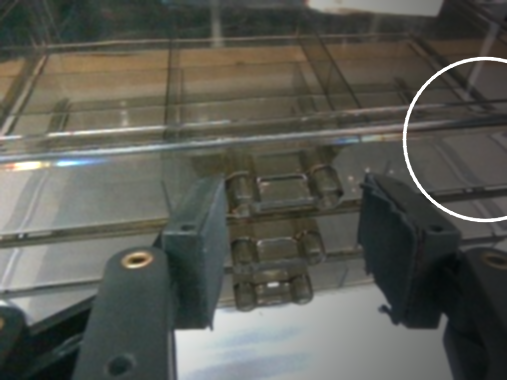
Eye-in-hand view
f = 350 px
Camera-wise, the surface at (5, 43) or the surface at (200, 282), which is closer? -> surface at (200, 282)
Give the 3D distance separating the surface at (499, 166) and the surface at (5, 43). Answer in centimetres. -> 21.4
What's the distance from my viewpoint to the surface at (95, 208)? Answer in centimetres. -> 9.3
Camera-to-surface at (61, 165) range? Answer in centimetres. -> 7.9
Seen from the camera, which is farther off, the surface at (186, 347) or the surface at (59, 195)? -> surface at (186, 347)
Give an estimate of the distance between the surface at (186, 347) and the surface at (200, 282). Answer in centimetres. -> 9.9
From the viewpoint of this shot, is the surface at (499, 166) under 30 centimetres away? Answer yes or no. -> yes
